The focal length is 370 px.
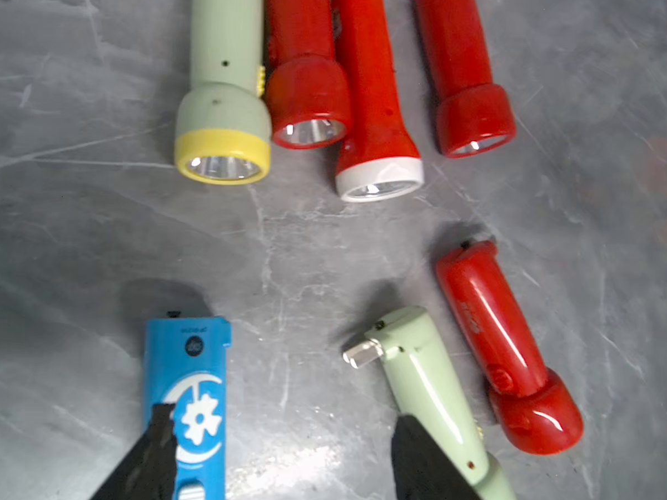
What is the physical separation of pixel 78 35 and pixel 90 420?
6.71 inches

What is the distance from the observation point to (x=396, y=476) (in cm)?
9.8

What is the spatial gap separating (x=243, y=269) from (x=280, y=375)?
0.057m

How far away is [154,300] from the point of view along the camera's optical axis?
17.5cm

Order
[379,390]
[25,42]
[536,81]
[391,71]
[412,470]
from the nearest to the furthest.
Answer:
[412,470] → [25,42] → [391,71] → [379,390] → [536,81]

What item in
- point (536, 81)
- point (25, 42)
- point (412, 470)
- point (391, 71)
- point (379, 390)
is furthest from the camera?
point (536, 81)

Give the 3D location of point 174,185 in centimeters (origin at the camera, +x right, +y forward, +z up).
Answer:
(-8.2, 18.3, 3.1)

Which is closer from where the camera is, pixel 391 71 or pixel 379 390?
pixel 391 71

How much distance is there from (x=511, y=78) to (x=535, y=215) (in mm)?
108

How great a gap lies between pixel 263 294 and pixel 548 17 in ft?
1.160

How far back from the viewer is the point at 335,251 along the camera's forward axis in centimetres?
22.6

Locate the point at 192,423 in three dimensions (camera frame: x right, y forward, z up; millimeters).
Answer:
(-57, 147, -64)

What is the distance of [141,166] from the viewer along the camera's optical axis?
17.5 cm

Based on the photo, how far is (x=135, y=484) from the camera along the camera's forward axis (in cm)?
7.0

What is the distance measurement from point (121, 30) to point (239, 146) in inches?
3.70

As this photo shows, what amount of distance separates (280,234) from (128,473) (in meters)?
0.146

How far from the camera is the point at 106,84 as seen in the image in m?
0.169

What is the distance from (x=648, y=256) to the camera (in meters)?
0.388

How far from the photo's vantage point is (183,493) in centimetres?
14.1

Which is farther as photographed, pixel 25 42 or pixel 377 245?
pixel 377 245

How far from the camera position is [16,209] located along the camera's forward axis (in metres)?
0.149

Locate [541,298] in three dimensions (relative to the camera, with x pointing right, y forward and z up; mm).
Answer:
(158, 310, -33)

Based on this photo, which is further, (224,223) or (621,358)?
(621,358)
